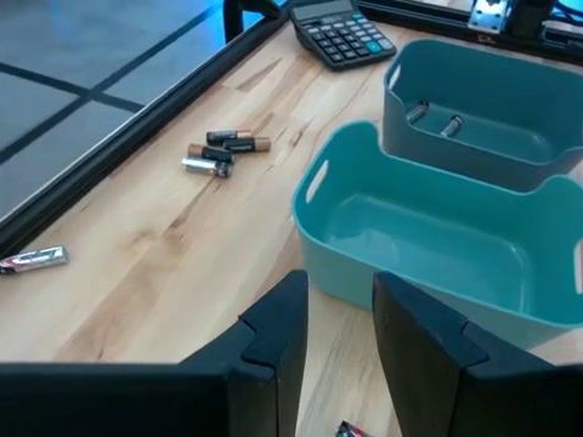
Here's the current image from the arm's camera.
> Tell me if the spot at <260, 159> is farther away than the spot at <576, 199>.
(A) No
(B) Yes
(B) Yes
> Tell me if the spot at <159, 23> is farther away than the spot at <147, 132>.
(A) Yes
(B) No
(A) Yes
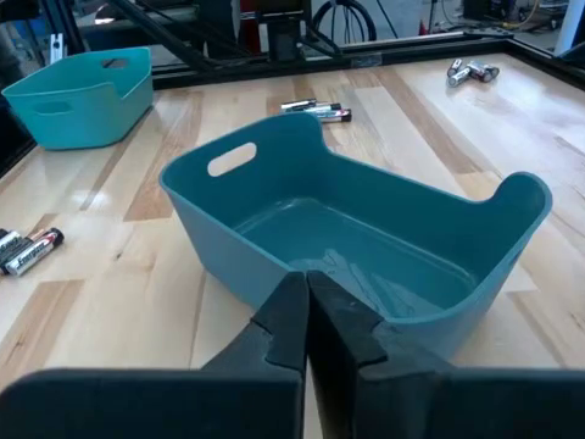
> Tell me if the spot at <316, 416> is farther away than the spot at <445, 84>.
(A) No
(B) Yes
(A) No
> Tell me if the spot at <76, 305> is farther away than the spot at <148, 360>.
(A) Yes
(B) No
(A) Yes
